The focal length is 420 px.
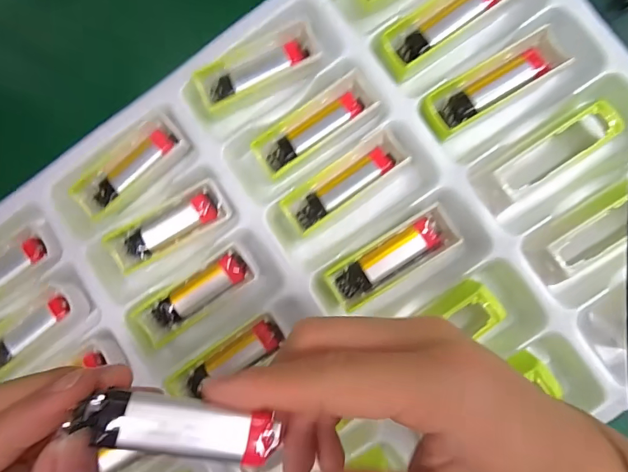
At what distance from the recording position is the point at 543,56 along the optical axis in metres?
0.245

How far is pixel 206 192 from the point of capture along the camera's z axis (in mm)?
265

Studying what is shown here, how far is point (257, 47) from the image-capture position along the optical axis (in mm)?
267

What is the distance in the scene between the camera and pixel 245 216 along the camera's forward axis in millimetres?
260

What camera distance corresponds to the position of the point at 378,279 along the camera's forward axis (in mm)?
251

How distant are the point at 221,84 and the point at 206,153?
0.150 feet

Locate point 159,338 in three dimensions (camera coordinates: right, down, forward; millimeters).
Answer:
(-98, 65, 264)

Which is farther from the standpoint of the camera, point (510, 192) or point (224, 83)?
point (224, 83)

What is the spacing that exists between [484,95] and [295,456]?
0.717ft

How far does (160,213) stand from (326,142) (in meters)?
0.116

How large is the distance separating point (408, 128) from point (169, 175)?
0.506ft

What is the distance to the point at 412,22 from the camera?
0.254m

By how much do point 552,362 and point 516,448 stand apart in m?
0.148

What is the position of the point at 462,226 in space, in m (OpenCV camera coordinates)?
(0.090, -0.006, 0.253)

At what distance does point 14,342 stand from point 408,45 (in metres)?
0.324

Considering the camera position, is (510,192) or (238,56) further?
(238,56)

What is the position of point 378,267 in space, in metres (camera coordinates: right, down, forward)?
(0.039, 0.019, 0.250)

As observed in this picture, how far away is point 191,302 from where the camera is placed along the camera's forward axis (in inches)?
10.34

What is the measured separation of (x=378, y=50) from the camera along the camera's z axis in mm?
257

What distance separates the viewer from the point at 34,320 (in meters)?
0.281
